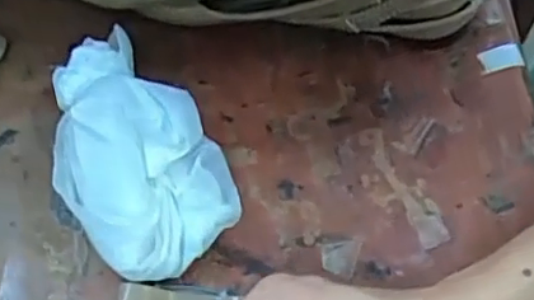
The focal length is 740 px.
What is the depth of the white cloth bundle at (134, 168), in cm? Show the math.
Endpoints: (71, 50), (207, 249)
Physical size ≈ 12.4 cm
Size in pixels = sqrt((207 - 71)^2 + (249 - 50)^2) = 241 px
Distance from the camera = focal length * physical size / size in pixels = 740 * 12.4 / 241 = 38.1 cm
